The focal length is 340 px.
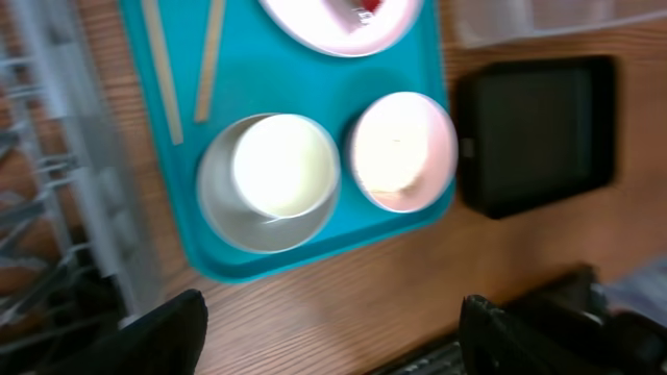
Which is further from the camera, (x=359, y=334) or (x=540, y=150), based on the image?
(x=540, y=150)

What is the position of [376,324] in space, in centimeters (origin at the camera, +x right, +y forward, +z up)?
(5.1, 40.5, -16.3)

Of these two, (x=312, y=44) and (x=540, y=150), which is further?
(x=540, y=150)

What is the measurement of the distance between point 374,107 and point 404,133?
0.191ft

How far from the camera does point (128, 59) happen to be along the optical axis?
0.919 feet

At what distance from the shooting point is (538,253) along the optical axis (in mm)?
507

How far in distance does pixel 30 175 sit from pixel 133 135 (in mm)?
76

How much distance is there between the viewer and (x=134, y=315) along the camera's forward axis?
8.32 inches

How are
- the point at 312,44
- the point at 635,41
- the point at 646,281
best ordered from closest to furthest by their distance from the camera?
1. the point at 312,44
2. the point at 635,41
3. the point at 646,281

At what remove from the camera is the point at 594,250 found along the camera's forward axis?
563 millimetres

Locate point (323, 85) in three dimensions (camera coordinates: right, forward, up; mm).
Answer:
(-11, 345, 105)

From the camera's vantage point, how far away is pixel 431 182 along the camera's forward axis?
373 mm

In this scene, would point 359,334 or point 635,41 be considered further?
point 635,41

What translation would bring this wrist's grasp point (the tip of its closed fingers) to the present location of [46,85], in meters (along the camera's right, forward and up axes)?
(-0.155, 0.086, 0.089)

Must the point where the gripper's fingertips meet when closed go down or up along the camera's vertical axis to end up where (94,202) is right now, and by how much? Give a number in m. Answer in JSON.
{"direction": "up", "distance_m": 0.026}

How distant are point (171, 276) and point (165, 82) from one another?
17.3 centimetres

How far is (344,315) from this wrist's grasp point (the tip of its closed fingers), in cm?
31.1

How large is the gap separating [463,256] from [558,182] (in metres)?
0.200

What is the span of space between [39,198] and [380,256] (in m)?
0.321

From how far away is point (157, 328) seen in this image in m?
0.070

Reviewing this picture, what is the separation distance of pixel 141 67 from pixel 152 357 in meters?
0.270

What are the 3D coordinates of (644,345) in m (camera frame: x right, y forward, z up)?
(0.309, 0.335, -0.156)

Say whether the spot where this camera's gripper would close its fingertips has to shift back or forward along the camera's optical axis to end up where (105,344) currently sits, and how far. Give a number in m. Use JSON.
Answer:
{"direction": "back", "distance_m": 0.032}

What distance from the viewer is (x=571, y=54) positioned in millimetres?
489

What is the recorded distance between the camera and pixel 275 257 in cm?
34.2

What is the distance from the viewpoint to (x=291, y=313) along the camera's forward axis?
0.360 metres

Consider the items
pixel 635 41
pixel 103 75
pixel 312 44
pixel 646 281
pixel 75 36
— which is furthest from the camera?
pixel 646 281
